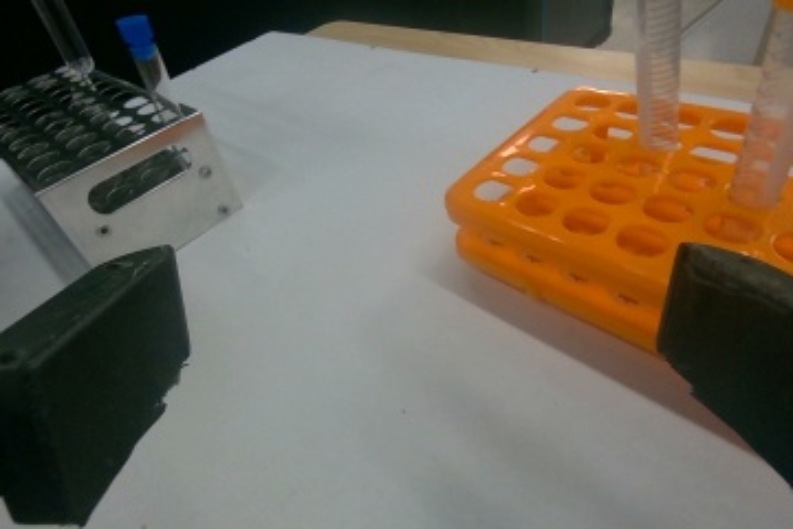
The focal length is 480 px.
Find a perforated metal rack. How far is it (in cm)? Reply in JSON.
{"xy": [117, 162], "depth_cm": 27.0}
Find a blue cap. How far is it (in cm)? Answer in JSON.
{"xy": [135, 31], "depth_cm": 26.2}
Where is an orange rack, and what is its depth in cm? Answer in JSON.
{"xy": [578, 208], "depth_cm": 19.9}
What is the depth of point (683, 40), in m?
1.926
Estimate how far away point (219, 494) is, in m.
0.188
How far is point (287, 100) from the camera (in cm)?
46.4
